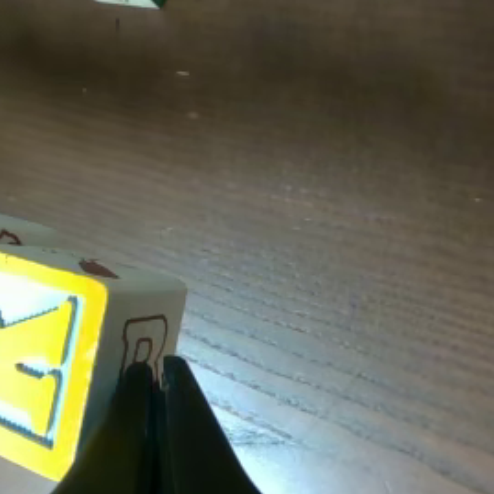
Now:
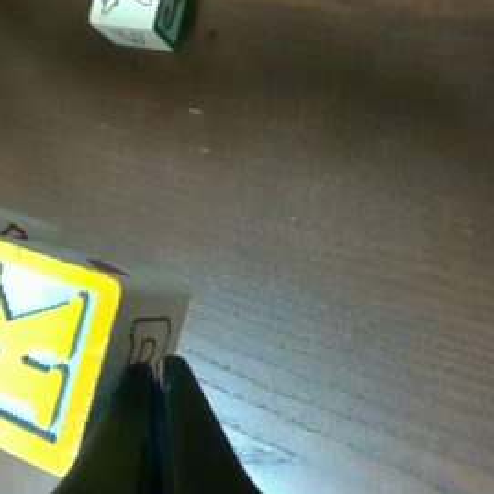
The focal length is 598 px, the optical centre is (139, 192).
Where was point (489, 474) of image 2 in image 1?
out of view
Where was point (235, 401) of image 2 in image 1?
[227, 381]
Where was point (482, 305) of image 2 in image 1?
[489, 279]
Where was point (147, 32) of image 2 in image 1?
out of view
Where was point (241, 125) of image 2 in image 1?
[232, 88]
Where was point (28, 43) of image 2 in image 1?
[4, 2]
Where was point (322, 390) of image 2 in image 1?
[318, 369]
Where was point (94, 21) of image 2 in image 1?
out of view
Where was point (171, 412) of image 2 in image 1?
on the gripper
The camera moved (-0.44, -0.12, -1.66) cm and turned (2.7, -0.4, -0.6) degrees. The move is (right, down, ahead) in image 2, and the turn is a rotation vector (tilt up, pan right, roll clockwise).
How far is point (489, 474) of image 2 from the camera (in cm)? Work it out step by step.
Same point in image 1: out of view, so can't triangulate
Depth by eye ≈ 20.5 cm
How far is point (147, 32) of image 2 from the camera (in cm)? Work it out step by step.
Same point in image 1: out of view, so can't triangulate
Depth by eye ≈ 23.9 cm
